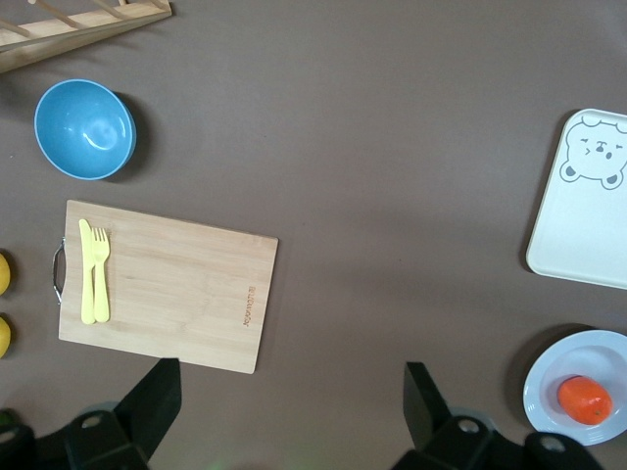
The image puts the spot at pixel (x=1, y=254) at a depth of 59.9 centimeters.
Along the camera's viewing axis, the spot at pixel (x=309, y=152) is 58.4 centimeters out.
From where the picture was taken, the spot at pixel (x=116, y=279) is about 60.8 centimeters away.
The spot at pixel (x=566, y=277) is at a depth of 63.0 centimeters.
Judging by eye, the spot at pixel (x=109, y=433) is 10.0 centimeters from the camera.
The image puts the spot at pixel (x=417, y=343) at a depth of 65.0 centimeters.
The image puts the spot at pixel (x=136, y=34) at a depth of 54.6 centimeters.
